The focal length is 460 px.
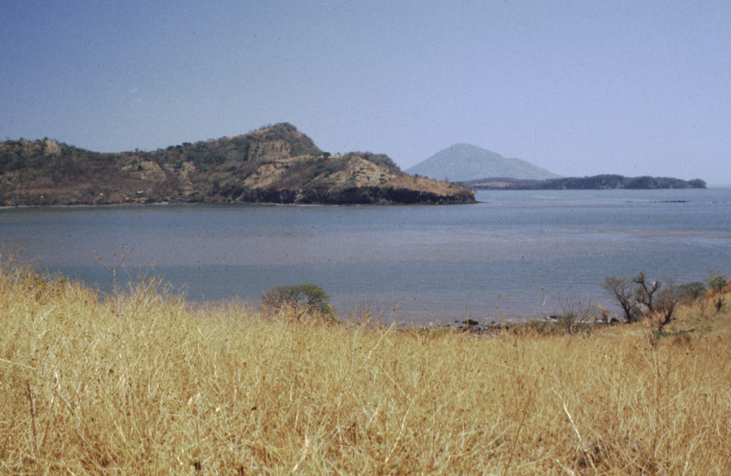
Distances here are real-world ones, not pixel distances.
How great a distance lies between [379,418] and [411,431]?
1.33 ft

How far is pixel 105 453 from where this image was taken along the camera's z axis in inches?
104

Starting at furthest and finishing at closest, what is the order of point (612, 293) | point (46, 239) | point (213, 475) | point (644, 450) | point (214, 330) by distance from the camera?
point (46, 239)
point (612, 293)
point (214, 330)
point (644, 450)
point (213, 475)

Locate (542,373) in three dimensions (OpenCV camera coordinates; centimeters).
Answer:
(169, 130, 441)

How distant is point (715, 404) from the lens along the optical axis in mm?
4000

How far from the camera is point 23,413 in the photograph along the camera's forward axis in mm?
3144

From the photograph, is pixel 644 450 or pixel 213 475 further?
pixel 644 450

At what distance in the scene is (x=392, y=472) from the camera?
2.62 meters

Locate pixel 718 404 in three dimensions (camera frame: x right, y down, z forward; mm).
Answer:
(3008, 1417, 3935)

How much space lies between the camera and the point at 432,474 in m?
2.60

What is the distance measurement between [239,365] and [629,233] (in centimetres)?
5684

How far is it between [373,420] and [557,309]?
18.6m

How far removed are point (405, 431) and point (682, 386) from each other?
3014 mm

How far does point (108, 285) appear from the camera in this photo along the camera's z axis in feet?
71.3

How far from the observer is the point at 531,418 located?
354 cm

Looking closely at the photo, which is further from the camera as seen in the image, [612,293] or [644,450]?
[612,293]

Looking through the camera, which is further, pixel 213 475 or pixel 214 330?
pixel 214 330

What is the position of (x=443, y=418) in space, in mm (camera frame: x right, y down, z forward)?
(529, 1232, 3150)

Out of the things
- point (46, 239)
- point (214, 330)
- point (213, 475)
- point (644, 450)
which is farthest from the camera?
point (46, 239)

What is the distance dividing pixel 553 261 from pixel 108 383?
31.9 metres

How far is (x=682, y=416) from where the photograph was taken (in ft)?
11.5

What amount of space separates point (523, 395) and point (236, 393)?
2459 millimetres

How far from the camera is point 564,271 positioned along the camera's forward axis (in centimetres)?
2791
